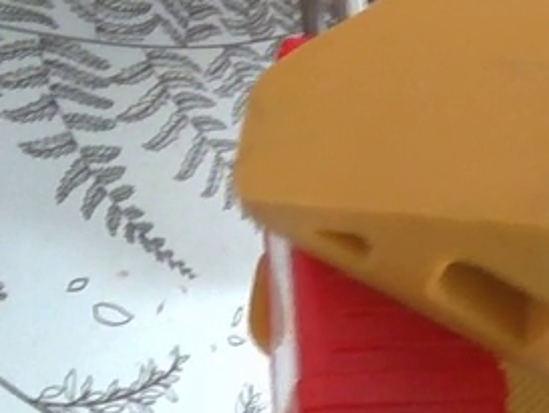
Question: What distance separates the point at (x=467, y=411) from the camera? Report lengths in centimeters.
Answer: The point at (x=467, y=411) sits about 7.0 cm away.

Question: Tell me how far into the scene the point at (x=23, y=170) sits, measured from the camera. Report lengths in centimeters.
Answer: Somewhere near 15.1 cm.

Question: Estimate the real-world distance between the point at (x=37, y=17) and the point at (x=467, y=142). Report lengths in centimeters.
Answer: I get 11.8 cm.

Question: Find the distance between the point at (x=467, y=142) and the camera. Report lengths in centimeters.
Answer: Close to 6.1 cm.

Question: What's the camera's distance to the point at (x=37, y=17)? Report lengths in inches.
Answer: The depth is 6.3 in.

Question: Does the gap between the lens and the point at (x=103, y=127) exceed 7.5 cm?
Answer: Yes.

